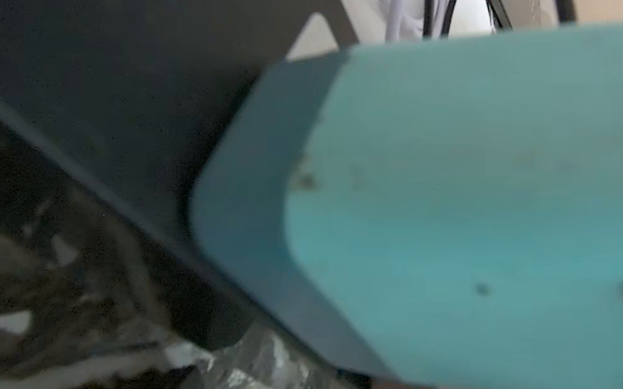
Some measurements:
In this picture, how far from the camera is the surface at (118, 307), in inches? Roughly 3.7 in
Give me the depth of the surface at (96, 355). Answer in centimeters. Roughly 9.2 cm
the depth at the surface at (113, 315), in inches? Roughly 3.7 in
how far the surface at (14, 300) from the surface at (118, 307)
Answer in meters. Roughly 0.017 m
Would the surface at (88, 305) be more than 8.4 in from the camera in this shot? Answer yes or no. No
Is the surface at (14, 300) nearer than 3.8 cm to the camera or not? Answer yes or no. No
